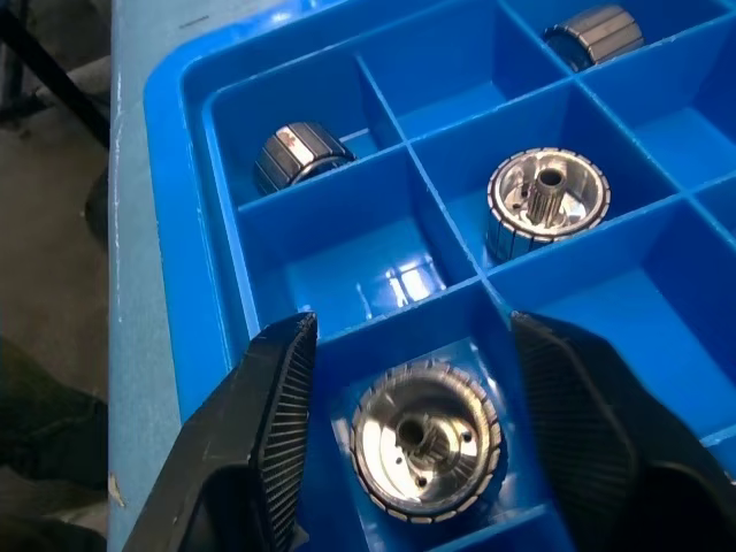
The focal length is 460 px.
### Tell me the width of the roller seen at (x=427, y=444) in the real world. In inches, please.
around 1.4 in

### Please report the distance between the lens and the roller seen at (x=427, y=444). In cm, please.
around 10.7 cm

